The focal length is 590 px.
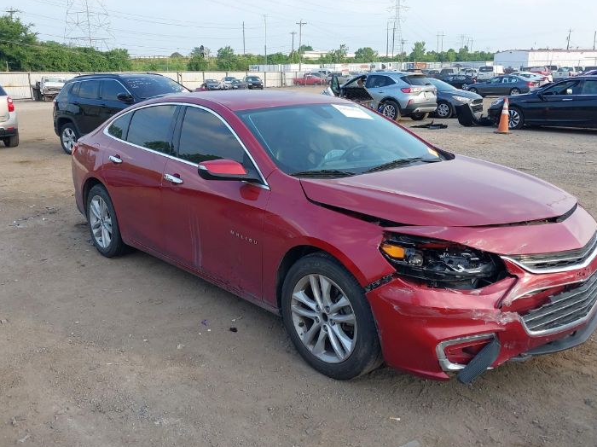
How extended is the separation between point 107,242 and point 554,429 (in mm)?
4345

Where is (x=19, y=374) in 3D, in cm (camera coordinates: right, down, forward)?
(-178, 96, 381)

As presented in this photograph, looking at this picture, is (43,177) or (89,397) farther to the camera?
(43,177)

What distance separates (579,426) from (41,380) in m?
3.14

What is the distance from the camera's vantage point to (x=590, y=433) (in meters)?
3.08

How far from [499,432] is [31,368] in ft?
9.49

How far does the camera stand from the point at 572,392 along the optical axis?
344 cm

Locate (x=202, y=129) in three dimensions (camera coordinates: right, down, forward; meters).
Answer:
(-0.76, -0.74, 4.65)

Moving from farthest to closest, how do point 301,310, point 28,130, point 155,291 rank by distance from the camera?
point 28,130 → point 155,291 → point 301,310

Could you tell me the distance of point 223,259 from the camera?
4.35m

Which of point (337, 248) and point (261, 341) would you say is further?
point (261, 341)

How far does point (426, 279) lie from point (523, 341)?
0.62 m

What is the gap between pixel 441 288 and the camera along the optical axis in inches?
123

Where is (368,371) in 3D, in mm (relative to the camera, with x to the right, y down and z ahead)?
(410, 860, 3465)

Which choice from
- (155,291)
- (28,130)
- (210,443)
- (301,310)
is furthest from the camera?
(28,130)

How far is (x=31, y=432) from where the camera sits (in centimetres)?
322

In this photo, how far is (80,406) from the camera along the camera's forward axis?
3447 millimetres

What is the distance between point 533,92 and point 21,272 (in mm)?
14738

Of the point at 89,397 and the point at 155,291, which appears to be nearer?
the point at 89,397

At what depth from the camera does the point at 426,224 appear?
10.5 feet

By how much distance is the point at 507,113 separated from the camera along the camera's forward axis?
15804 millimetres

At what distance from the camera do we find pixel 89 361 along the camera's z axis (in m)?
3.96

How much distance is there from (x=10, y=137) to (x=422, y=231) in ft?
44.4
